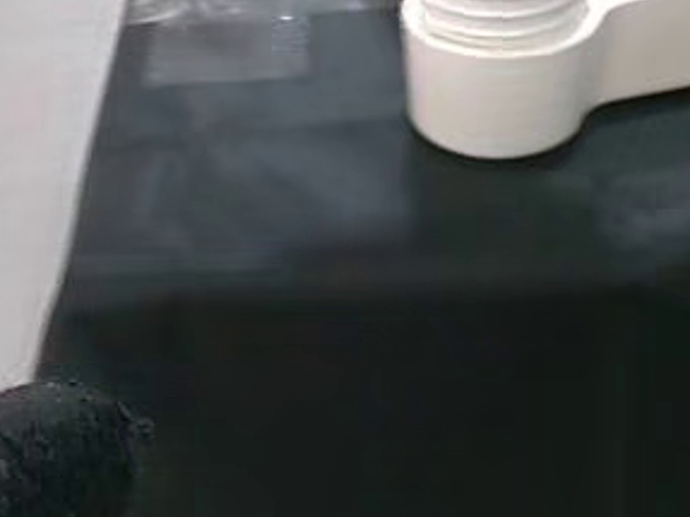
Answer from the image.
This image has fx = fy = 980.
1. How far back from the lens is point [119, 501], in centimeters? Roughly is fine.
Close to 10 centimeters.
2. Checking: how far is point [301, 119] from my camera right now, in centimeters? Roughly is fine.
Approximately 31 centimeters.
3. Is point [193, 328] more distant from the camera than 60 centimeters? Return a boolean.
False
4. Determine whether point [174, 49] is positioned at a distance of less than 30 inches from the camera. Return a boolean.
True
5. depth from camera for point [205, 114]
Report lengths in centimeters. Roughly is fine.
I'd estimate 32 centimeters.
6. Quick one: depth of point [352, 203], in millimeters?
Approximately 276 millimeters.
